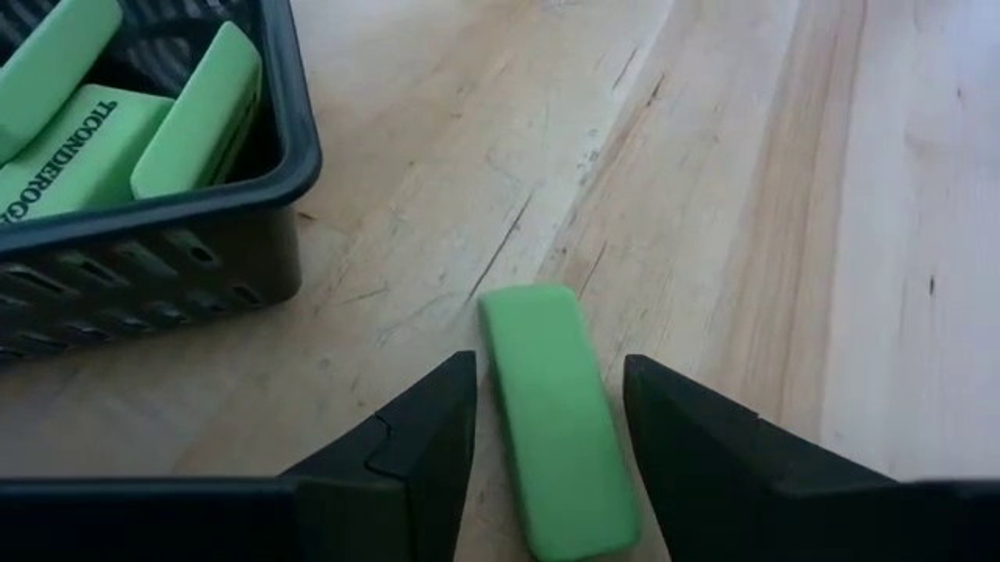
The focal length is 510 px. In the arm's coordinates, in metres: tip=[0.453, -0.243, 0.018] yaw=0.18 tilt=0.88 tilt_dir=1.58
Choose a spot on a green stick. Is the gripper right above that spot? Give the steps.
Green stick: at (555, 420)
Going straight down, the gripper lands at: (551, 373)
Error right in the picture ~ 0.000 m
Error up in the picture ~ -0.012 m
Picture right, in the arm's axes = (cos(yaw), sin(yaw)) = (cos(0.18), sin(0.18)) = (0.984, 0.179)
Picture up, in the arm's axes = (-sin(yaw), cos(yaw)) = (-0.179, 0.984)
Move = error right * picture right + error up * picture up = 0.000 * (0.984, 0.179) + (-0.012) * (-0.179, 0.984) = (0.002, -0.012) m
New position = tip + move = (0.453, -0.243) + (0.002, -0.012) = (0.455, -0.255) m
Distance to move = sqrt(0.002**2 + (-0.012)**2) = 0.012 m
Lined up (within 0.02 m)? 0.012 < 0.02, so yes
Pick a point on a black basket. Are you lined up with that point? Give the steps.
Black basket: at (174, 234)
Going straight down, the gripper lands at: (551, 373)
Error right in the picture ~ -0.063 m
Error up in the picture ~ 0.001 m
Picture right, in the arm's axes = (cos(yaw), sin(yaw)) = (cos(0.18), sin(0.18)) = (0.984, 0.179)
Picture up, in the arm's axes = (-sin(yaw), cos(yaw)) = (-0.179, 0.984)
Move = error right * picture right + error up * picture up = -0.063 * (0.984, 0.179) + 0.001 * (-0.179, 0.984) = (-0.062, -0.010) m
New position = tip + move = (0.453, -0.243) + (-0.062, -0.010) = (0.391, -0.253) m
Distance to move = sqrt((-0.062)**2 + (-0.010)**2) = 0.063 m
Lined up (within 0.02 m)? 0.063 >= 0.02, so no
